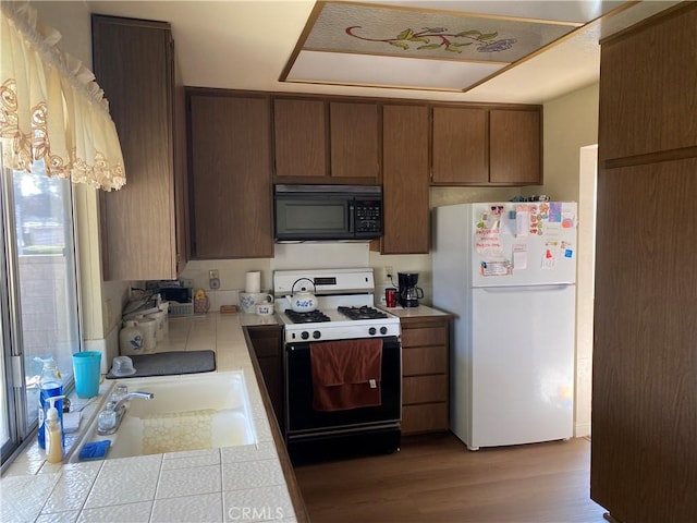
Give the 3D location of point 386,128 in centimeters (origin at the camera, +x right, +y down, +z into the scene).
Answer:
(26, -92, 341)

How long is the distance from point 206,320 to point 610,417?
7.64ft

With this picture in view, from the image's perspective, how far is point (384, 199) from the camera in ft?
11.3

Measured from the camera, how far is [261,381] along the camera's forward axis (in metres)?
1.87

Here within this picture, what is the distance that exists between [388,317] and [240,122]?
158cm

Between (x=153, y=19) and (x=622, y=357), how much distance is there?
2504mm

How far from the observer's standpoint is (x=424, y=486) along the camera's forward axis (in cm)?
278

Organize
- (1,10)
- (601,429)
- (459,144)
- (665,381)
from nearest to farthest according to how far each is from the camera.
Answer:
(1,10) < (665,381) < (601,429) < (459,144)

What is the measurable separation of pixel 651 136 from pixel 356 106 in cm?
185

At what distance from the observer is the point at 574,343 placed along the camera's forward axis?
10.9 feet

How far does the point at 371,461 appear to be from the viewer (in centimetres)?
308

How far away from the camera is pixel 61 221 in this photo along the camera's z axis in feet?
5.83

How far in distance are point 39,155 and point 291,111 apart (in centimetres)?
234

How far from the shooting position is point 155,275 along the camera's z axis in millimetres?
2051

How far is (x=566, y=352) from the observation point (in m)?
3.24

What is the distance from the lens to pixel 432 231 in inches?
144

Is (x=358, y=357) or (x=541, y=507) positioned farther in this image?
(x=358, y=357)

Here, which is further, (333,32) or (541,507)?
(541,507)

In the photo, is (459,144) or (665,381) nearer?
(665,381)

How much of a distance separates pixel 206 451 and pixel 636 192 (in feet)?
6.61

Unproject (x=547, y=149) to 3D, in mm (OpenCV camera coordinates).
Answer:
(1460, -820, 3611)

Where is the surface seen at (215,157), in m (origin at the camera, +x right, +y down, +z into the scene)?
(-0.85, -0.66, 3.13)

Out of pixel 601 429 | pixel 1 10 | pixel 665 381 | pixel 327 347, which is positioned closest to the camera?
pixel 1 10
